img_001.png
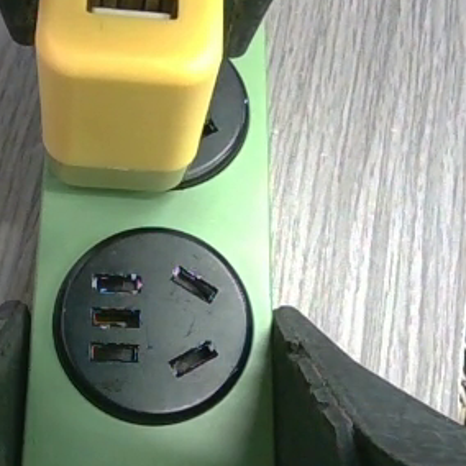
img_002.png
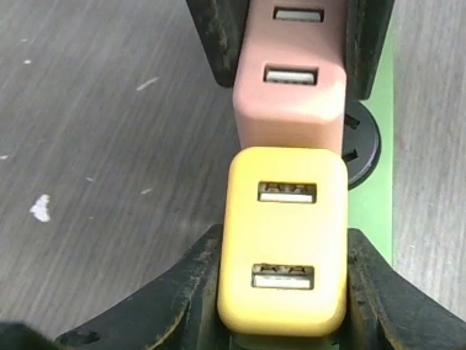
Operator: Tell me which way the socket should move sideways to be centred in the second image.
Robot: left
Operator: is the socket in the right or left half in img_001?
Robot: left
